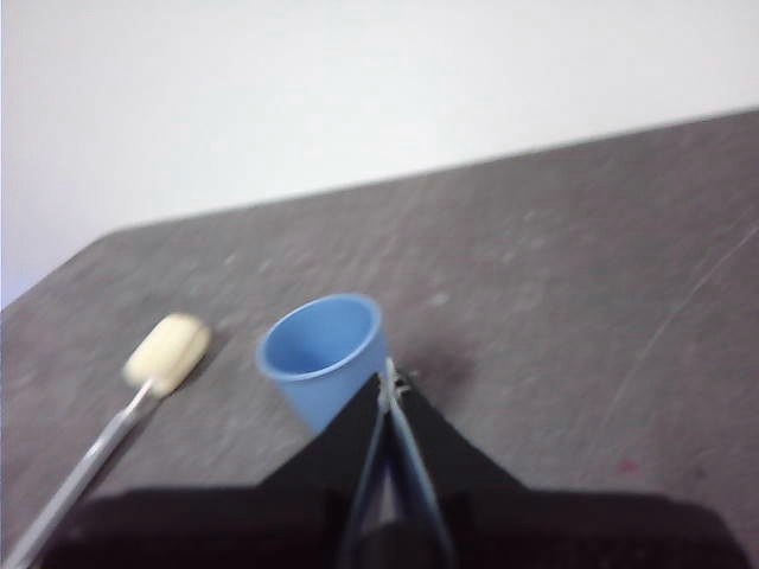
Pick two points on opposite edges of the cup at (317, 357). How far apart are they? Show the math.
Physical span ≈ 8.2 cm
Edge pixels: (282, 392), (374, 302)
Span in the image = √((374 − 282)² + (392 − 302)²) = 129 px
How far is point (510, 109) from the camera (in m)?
0.716
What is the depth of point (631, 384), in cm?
36.8
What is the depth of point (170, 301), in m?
0.710
